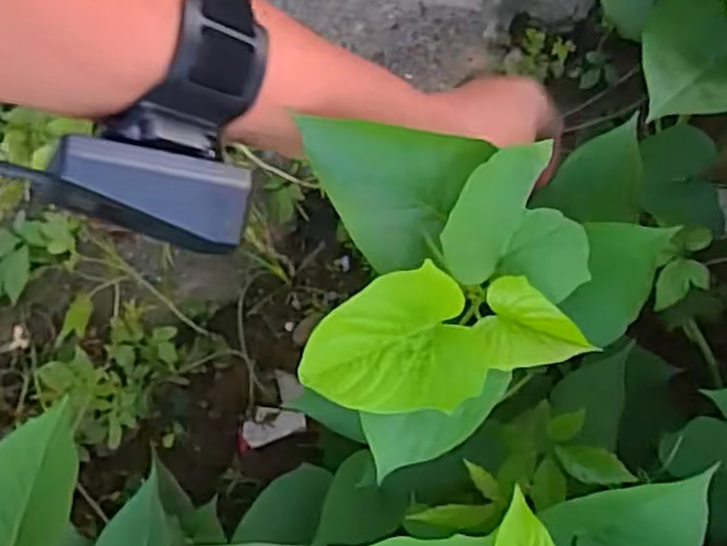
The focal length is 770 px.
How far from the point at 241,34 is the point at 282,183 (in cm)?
31.6

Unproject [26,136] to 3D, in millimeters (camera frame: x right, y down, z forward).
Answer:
(-284, -115, 654)

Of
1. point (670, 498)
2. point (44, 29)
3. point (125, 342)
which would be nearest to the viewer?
point (44, 29)

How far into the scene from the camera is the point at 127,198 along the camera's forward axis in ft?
0.897

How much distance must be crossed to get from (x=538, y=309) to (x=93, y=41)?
18.3 centimetres

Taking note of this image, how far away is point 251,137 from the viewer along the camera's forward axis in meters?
0.318

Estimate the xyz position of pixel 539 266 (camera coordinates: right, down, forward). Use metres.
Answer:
(0.068, -0.003, 0.296)

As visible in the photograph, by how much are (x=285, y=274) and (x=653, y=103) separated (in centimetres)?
30.7

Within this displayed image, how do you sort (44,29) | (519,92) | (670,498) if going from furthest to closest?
(519,92) > (670,498) > (44,29)

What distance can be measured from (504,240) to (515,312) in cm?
2.8

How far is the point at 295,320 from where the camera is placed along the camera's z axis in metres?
0.595

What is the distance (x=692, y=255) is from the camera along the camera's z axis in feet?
1.416

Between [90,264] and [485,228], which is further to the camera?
[90,264]

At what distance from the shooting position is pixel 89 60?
0.254m

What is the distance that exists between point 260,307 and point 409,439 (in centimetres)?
30.0

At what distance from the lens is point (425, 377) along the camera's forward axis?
0.963 ft

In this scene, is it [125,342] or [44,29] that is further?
[125,342]

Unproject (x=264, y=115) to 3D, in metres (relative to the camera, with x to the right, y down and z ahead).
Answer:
(-0.038, -0.061, 0.298)

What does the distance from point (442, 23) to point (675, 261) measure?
277 millimetres

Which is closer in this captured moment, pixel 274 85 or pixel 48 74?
pixel 48 74

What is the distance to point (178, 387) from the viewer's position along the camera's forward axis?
1.884ft

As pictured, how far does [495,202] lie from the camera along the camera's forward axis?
29.5 centimetres

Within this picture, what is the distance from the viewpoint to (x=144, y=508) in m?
0.384
